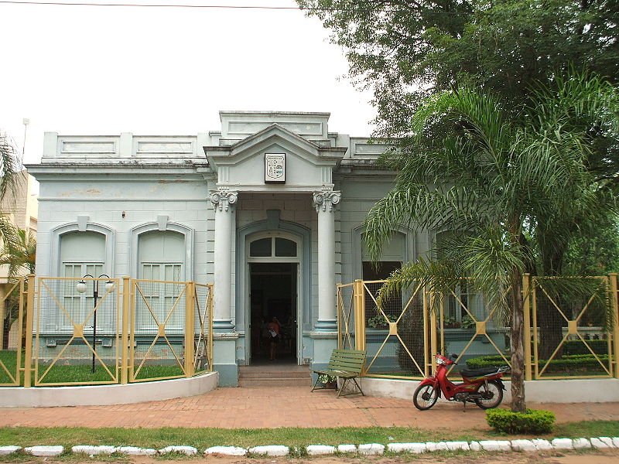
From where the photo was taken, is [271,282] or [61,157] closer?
[61,157]

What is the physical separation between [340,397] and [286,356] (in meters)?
5.34

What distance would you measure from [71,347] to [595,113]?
1303 cm

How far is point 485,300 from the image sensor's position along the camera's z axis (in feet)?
31.8

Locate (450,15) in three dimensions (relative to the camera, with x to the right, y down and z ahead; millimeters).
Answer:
(3184, -4894, 13562)

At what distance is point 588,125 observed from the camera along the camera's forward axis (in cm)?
938

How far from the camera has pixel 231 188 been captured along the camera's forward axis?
1466 centimetres

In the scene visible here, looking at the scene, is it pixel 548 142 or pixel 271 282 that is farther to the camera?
pixel 271 282

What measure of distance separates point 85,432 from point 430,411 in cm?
593

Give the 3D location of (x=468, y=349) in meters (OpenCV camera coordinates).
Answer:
(4.00, 2.97, 15.12)

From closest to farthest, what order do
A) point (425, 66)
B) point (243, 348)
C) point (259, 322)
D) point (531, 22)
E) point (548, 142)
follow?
point (548, 142) < point (531, 22) < point (425, 66) < point (243, 348) < point (259, 322)

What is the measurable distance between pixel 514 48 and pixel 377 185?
5902 mm

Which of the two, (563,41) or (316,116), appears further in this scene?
(316,116)

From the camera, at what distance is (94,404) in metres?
11.4

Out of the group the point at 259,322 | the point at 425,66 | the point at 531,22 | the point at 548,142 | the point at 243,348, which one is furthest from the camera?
the point at 259,322

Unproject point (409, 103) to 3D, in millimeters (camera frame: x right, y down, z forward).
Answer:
(2335, -3002, 14016)

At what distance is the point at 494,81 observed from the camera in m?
11.9

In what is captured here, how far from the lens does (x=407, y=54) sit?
14305mm

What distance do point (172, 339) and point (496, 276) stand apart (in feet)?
31.5

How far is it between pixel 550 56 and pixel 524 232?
355 centimetres

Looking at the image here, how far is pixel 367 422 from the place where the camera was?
33.0 ft

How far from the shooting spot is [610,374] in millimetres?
12195

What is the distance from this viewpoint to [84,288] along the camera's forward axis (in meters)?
13.1
